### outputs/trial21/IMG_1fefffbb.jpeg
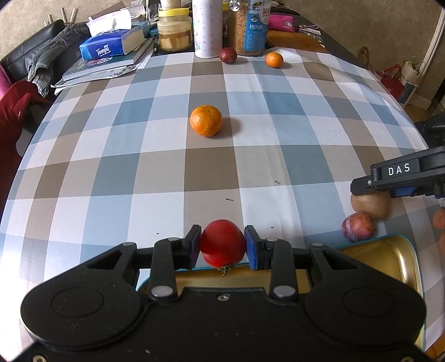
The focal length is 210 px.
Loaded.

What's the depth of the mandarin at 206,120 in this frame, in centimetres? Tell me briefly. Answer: That's 25.5 centimeters.
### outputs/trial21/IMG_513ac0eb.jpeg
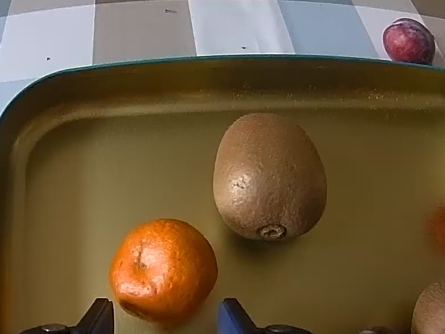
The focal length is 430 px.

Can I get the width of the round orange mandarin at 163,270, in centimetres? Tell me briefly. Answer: Just about 4.2 centimeters.
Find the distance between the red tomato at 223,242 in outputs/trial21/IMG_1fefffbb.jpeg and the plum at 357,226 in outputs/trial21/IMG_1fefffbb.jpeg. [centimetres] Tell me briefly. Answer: Best guess: 15.1 centimeters.
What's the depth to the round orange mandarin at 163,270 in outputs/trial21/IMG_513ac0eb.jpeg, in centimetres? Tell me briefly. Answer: 16.4 centimeters.
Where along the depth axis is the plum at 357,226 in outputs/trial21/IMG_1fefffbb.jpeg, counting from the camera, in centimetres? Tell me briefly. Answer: That's 18.4 centimeters.
